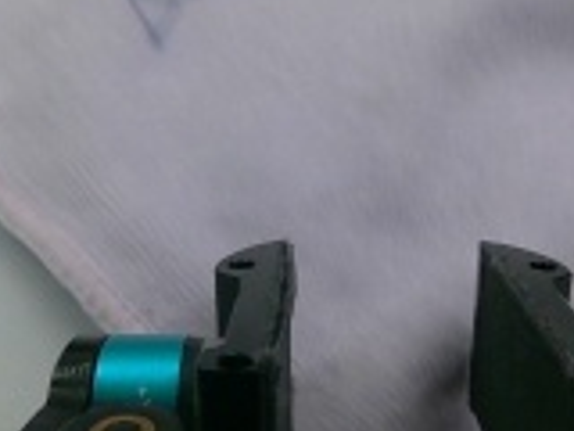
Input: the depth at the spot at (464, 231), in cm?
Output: It's roughly 11.6 cm from the lens.
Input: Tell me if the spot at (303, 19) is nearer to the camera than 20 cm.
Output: yep
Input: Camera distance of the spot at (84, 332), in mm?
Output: That's 104 mm.
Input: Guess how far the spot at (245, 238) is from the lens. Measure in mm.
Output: I'd say 112 mm.
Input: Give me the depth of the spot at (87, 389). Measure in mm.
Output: Somewhere near 79 mm.
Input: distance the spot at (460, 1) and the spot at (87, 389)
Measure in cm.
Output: Just about 10.4 cm.
